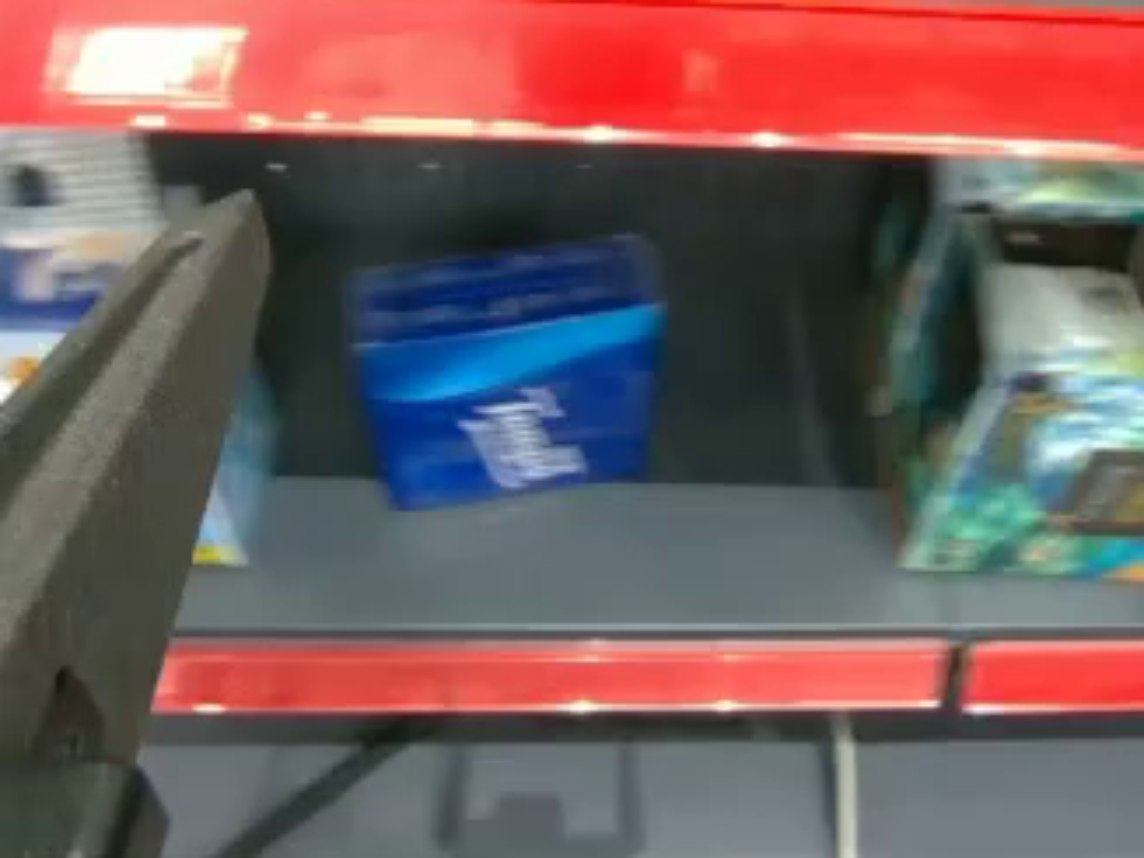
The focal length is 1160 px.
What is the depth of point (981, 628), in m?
0.627
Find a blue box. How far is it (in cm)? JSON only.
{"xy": [509, 341], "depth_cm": 55.6}
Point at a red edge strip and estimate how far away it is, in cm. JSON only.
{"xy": [1026, 677], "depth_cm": 63.6}
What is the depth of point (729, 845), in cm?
91.1
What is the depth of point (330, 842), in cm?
91.1
